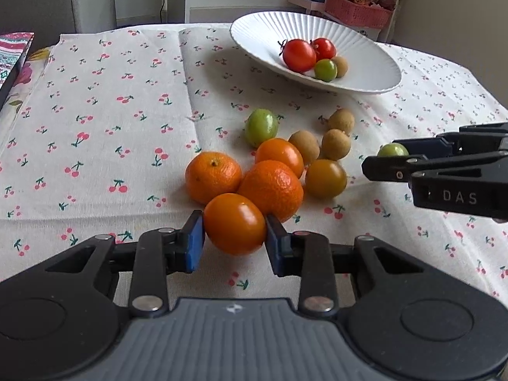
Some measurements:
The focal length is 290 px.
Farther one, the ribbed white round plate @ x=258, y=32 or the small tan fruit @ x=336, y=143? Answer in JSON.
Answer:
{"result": "ribbed white round plate"}
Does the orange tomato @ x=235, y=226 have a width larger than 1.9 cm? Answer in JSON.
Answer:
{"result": true}
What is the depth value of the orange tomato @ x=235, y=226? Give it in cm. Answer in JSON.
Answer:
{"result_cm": 13.4}
